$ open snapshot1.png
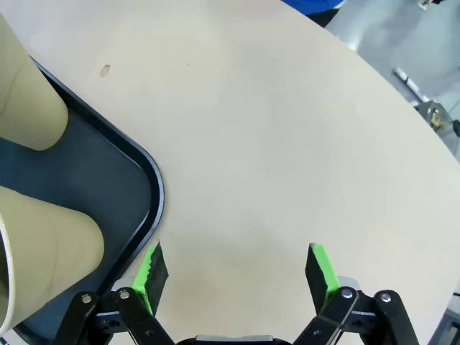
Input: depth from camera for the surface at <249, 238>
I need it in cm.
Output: It's 25.3 cm away.
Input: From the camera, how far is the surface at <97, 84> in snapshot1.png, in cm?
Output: The surface at <97, 84> in snapshot1.png sits about 25.7 cm away.
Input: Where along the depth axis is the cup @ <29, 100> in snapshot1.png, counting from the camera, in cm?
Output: Depth: 16.0 cm.
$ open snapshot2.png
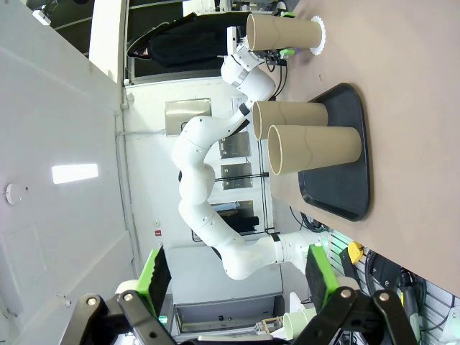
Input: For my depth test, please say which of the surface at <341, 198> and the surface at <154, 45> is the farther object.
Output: The surface at <154, 45> is deeper.
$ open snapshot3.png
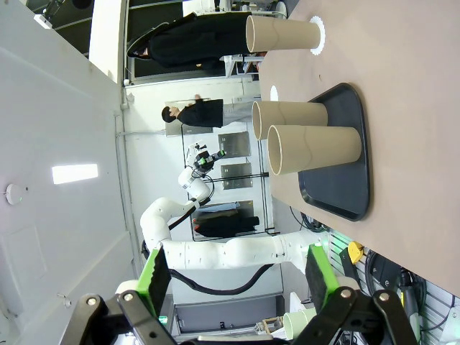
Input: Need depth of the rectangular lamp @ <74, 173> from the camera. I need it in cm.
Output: Depth: 270.0 cm.
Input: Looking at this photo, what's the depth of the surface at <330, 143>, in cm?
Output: Maybe 41.7 cm.
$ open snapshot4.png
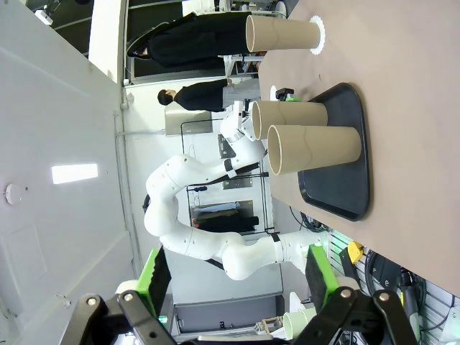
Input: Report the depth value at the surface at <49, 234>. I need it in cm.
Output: 206.2 cm, roughly.
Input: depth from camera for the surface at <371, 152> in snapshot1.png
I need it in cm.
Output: It's roughly 28.8 cm from the lens.
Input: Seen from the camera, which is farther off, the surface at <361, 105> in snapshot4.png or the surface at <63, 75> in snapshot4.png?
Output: The surface at <63, 75> in snapshot4.png, I'd say.
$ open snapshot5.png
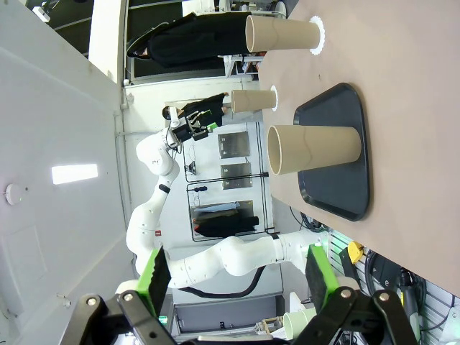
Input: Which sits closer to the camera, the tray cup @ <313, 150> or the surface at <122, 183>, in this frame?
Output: Going with the tray cup @ <313, 150>.
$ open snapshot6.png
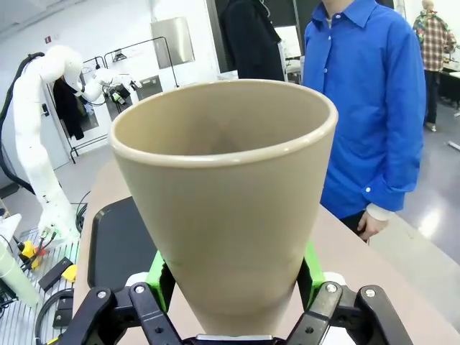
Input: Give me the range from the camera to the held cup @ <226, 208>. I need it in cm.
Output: Around 6.6 cm.
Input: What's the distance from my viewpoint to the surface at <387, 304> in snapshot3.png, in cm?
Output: About 8.7 cm from the camera.
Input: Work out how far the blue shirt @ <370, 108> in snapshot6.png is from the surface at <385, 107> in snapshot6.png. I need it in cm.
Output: ~4.4 cm
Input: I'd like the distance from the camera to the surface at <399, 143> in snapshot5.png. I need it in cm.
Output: It's 32.9 cm away.
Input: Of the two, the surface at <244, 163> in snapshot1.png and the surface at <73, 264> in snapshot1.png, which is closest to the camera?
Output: The surface at <73, 264> in snapshot1.png is nearer.
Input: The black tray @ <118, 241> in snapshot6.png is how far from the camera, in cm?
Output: Close to 58.4 cm.
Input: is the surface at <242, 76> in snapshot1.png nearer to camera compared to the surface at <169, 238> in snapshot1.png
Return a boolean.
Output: False
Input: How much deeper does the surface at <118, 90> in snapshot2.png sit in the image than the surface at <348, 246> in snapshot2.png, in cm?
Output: 355.8 cm farther.
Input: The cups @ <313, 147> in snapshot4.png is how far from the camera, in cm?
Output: That's 41.0 cm.
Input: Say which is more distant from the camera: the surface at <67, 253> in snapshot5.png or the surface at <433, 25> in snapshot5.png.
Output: The surface at <67, 253> in snapshot5.png is the farther one.
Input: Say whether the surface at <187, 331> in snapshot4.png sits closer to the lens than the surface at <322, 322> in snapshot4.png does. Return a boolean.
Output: False
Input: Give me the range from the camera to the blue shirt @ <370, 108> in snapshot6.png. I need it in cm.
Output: It's about 58.3 cm away.
